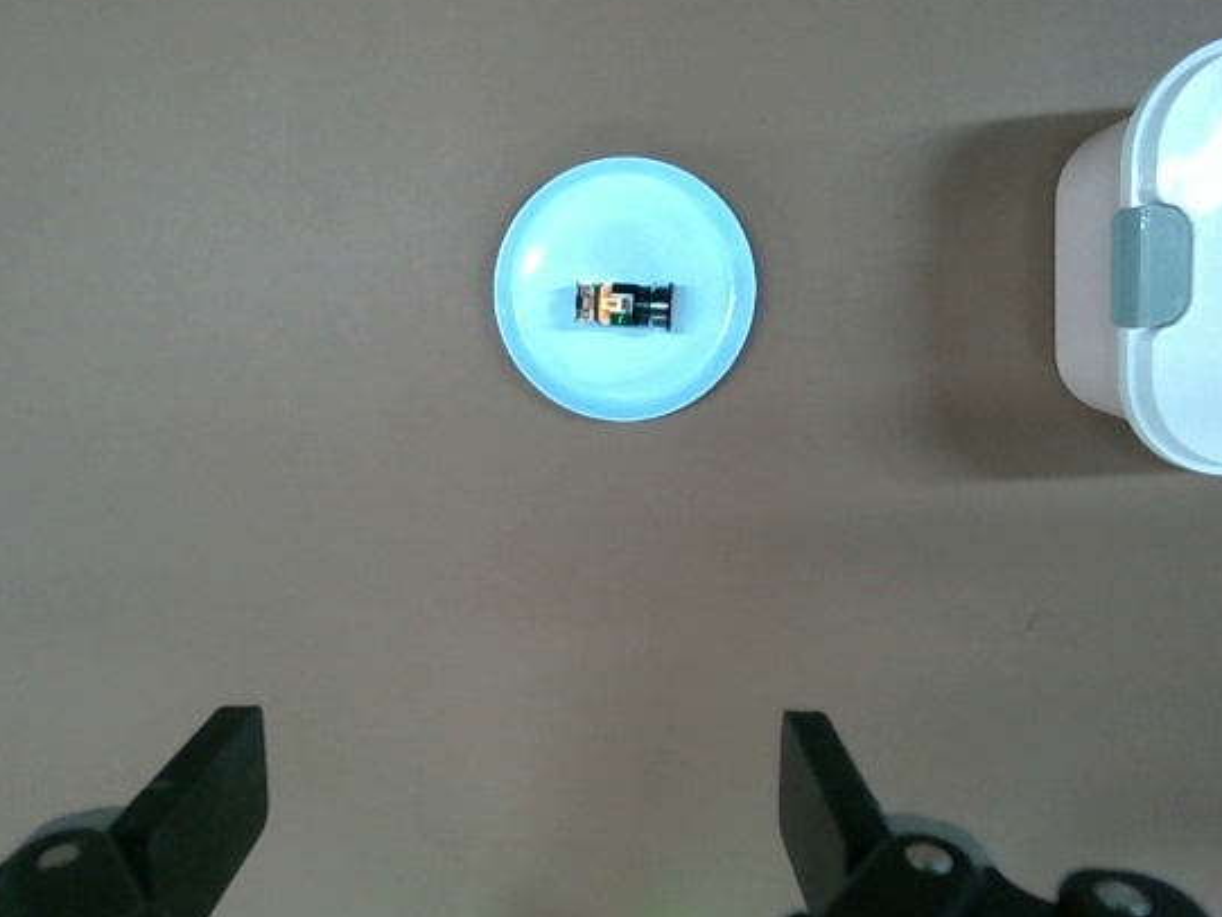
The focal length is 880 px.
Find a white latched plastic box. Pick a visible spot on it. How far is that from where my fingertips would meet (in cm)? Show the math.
Where the fingertips would meet: pixel (523, 758), depth ≈ 16.4 cm
White latched plastic box: pixel (1202, 285), depth ≈ 47.1 cm
Forward = object depth - fingertip depth = 47.1 - 16.4 = 30.7 cm
Right of the fingertips ≈ 34.9 cm
Down from the fingertips ≈ -13.9 cm
Distance = √(forward² + right² + down²) = √(30.7² + 34.9² + (-13.9)²) = 48.5 cm
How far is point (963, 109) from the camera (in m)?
0.612
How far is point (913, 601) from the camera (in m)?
0.661
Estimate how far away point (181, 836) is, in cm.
11.9
